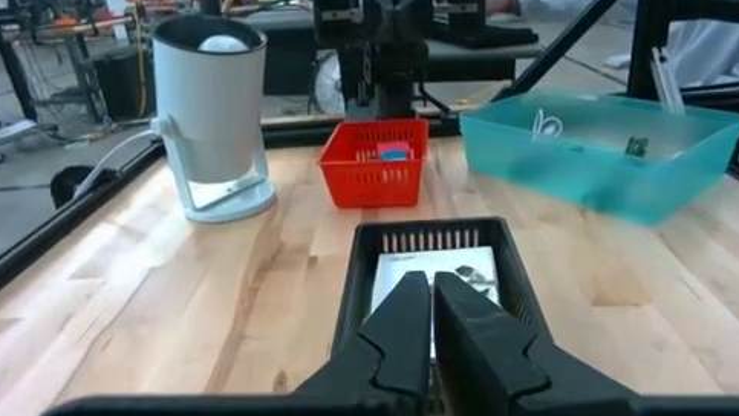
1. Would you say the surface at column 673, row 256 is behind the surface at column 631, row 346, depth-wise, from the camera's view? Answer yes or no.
Yes.
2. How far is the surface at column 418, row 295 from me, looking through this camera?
90mm.
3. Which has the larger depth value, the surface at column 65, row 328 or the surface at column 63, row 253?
The surface at column 63, row 253.
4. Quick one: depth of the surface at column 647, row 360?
248mm.
